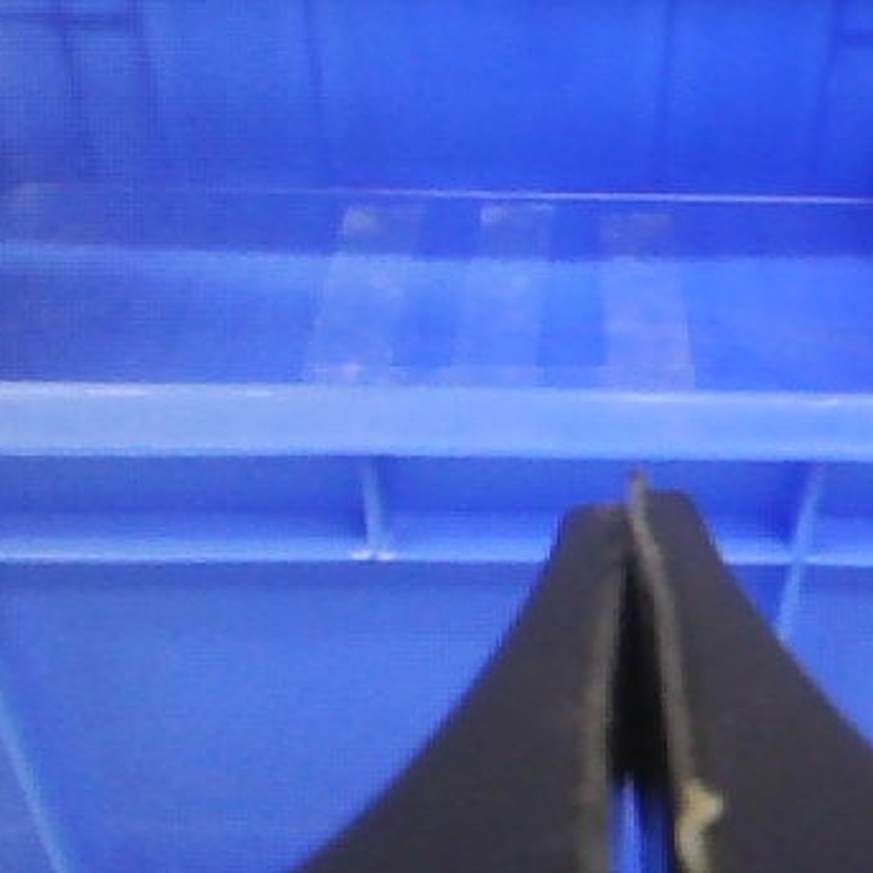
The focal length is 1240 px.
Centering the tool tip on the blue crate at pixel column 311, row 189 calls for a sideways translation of twelve centimetres to the left.
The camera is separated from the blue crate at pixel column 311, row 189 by fifty centimetres.
